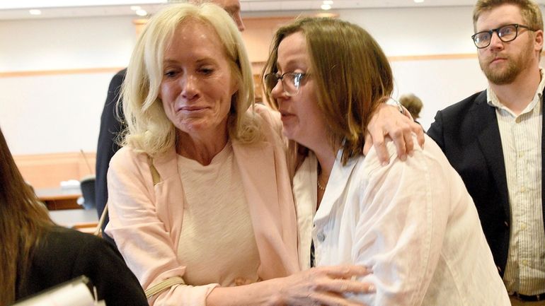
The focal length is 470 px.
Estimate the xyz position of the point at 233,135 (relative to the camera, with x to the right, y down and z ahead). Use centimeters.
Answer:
(-12, -5, 145)

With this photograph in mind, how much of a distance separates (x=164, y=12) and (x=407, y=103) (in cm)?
391

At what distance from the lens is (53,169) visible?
8445mm

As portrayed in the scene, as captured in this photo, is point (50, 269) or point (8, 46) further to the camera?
point (8, 46)

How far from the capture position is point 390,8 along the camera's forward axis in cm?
827

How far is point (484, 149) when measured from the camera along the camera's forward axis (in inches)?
78.8

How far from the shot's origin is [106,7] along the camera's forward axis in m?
7.66

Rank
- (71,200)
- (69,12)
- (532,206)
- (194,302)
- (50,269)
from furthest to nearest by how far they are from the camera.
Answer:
(69,12)
(71,200)
(532,206)
(194,302)
(50,269)

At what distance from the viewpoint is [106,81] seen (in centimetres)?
855

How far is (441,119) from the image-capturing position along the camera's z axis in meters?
2.18

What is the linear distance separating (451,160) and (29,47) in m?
8.38

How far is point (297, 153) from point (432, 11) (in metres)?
7.78

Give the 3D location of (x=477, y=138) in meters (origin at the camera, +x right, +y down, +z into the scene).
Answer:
(0.89, -0.06, 2.04)

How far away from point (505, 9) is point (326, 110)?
50.3 inches

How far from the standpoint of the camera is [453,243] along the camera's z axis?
1131mm

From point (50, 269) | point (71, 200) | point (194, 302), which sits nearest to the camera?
point (50, 269)

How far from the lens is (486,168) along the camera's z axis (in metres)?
1.98

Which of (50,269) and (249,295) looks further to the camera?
(249,295)

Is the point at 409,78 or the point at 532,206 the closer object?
the point at 532,206

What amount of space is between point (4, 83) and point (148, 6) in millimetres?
3197

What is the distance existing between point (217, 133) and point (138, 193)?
0.30 meters

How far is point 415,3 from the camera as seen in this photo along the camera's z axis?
8.09 m

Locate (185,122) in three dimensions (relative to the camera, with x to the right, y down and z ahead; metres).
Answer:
(-0.24, -0.09, 1.32)
